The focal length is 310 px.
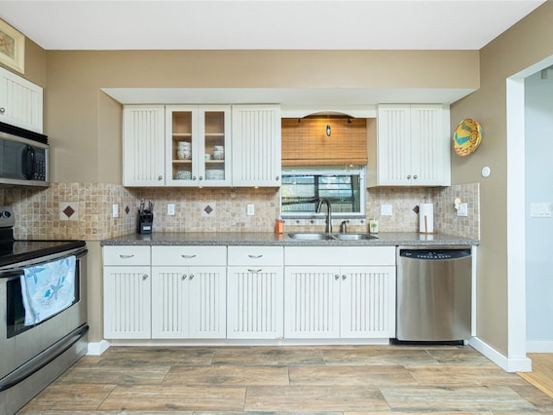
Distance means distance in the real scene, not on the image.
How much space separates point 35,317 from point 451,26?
134 inches

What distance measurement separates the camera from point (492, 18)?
2.16 m

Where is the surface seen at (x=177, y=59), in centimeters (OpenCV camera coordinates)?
(-81, -120, 251)

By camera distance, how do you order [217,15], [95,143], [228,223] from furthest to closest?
1. [228,223]
2. [95,143]
3. [217,15]

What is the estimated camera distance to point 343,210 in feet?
11.1

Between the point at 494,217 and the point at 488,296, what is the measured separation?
638 millimetres

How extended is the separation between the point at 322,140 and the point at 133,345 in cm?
263

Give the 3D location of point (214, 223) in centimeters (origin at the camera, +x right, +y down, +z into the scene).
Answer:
(-64, 17, 321)

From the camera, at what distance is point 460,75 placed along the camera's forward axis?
2.58 meters

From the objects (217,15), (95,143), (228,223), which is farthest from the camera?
(228,223)

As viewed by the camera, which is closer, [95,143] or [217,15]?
[217,15]

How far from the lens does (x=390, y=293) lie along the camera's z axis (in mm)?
2604

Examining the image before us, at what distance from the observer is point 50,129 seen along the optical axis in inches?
98.3

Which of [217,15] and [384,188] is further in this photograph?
[384,188]

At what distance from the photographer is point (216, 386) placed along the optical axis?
2074mm

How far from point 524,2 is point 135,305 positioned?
3.50 m

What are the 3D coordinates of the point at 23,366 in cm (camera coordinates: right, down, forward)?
(-152, 96, 184)

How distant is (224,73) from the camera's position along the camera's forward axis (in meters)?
2.52

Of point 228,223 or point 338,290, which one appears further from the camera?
point 228,223

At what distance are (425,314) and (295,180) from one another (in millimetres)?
1761

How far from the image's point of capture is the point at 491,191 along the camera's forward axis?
8.07ft

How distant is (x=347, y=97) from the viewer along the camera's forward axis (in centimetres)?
279

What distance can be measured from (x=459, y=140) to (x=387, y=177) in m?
0.67
